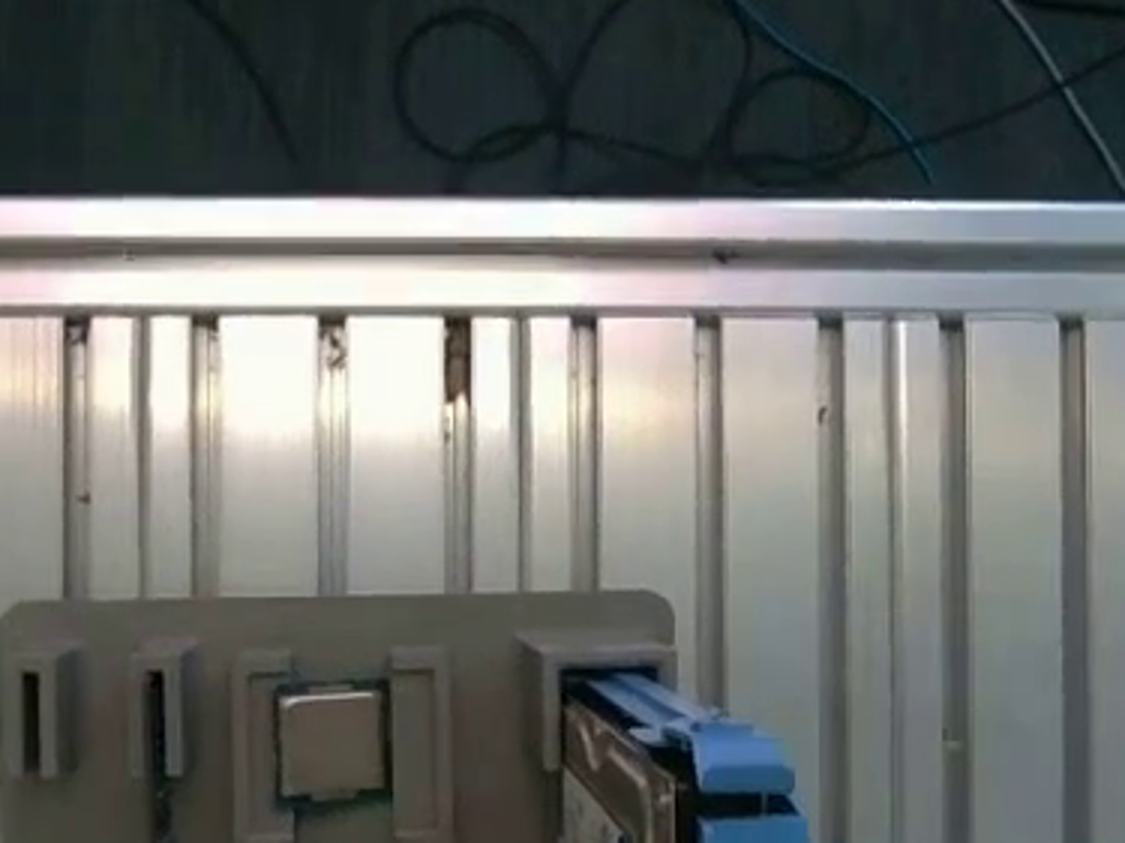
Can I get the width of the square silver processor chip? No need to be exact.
0.03 meters
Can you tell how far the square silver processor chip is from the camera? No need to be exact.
0.36 meters
